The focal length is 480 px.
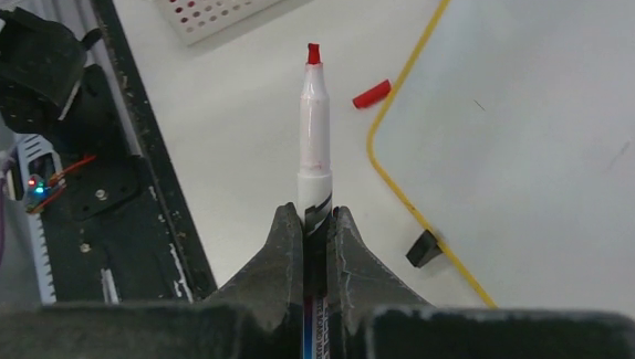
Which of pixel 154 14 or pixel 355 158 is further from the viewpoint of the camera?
pixel 154 14

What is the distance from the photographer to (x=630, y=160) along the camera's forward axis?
0.26 m

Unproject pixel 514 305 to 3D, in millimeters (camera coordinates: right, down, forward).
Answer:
(136, 87, 330)

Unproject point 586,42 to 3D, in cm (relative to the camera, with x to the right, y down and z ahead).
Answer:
(15.4, -7.8, 26.6)

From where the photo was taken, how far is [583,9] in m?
0.27

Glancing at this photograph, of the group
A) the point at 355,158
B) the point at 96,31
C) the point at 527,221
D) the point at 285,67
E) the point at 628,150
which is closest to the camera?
the point at 628,150

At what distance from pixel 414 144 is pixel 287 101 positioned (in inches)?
6.84

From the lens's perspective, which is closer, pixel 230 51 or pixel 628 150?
pixel 628 150

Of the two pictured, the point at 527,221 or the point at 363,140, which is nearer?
the point at 527,221

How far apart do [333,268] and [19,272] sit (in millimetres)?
476

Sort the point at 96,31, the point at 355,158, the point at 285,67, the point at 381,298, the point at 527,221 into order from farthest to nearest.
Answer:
1. the point at 96,31
2. the point at 285,67
3. the point at 355,158
4. the point at 527,221
5. the point at 381,298

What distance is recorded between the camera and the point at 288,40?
0.54 meters

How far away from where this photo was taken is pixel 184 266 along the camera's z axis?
43.6 centimetres

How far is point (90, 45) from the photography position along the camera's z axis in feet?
1.94

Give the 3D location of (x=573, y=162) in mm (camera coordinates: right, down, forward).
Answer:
(154, -10, 284)

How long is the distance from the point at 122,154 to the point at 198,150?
0.08 m

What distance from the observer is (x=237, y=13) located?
556 mm

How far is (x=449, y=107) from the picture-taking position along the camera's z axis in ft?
1.13

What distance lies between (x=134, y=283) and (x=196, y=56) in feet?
0.88

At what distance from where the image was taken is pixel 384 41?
20.29 inches

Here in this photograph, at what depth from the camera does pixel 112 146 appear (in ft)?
1.64

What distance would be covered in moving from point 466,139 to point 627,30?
4.70 inches

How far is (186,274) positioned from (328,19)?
321mm
